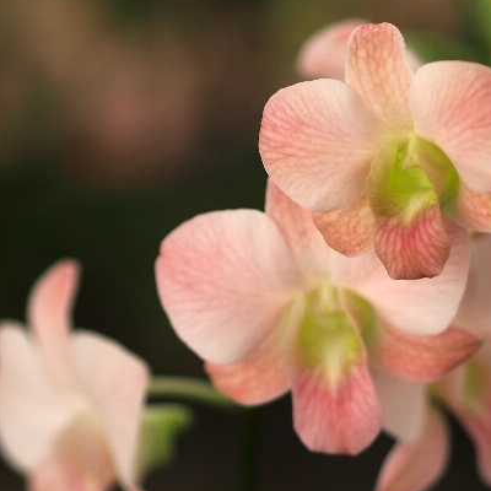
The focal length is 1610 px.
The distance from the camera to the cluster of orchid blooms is 284 mm.
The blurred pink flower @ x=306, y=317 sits 317 mm from the camera.
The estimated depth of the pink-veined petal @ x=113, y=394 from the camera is 334 mm.
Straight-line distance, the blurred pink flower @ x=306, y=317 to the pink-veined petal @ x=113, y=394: 48 mm.
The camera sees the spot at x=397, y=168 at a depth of 297 mm.
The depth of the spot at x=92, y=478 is 362 mm.
